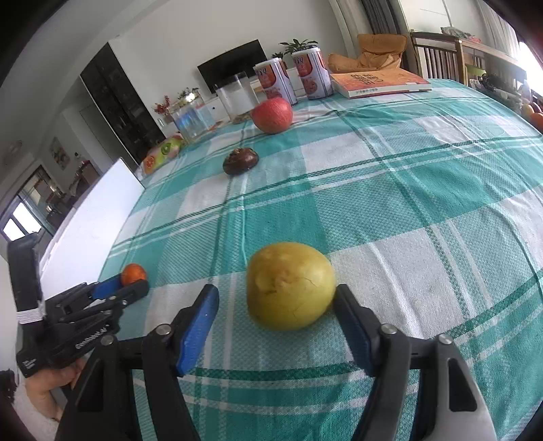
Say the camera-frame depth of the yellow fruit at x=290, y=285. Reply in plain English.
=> Estimated at 92 mm.
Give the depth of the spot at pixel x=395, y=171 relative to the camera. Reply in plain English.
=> Roughly 170 mm from the viewpoint.
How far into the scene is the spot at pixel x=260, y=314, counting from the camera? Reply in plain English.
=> I'd estimate 96 mm.
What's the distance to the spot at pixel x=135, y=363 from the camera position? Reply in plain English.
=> Close to 56 mm.
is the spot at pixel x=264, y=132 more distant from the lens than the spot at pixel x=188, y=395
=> yes
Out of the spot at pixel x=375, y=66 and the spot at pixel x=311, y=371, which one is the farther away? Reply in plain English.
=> The spot at pixel x=375, y=66 is the more distant one.
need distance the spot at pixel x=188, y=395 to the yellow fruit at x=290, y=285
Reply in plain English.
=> 113 mm
